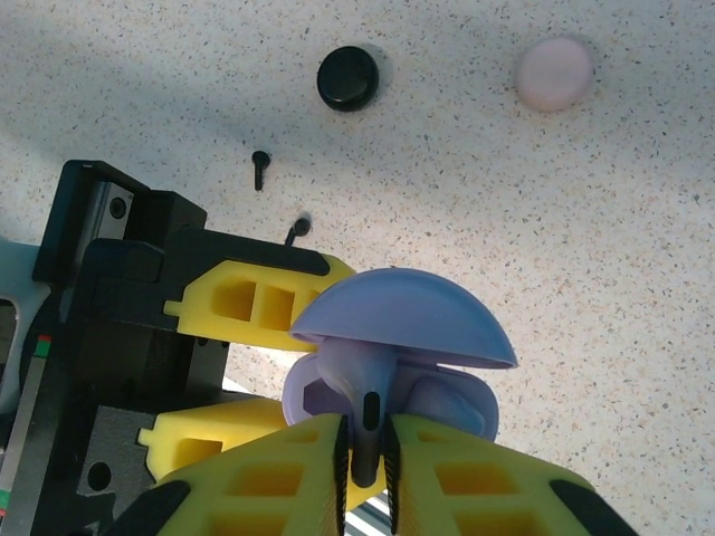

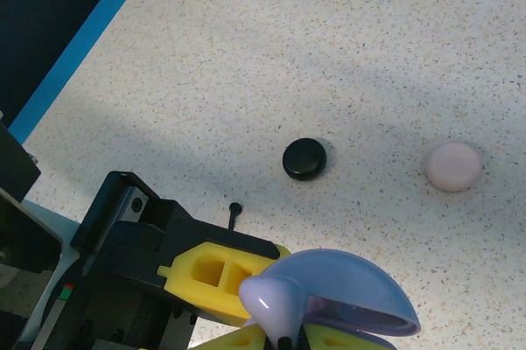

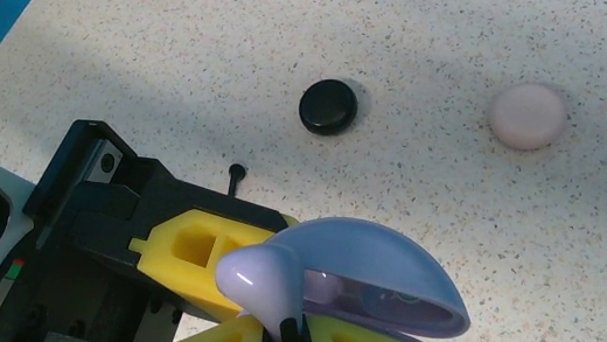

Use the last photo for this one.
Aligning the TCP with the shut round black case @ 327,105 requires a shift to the right.
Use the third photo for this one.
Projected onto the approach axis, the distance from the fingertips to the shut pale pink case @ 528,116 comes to 9.3 in.
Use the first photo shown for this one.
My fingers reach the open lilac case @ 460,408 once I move 0.8 in to the right, 0.1 in up and 0.3 in forward.
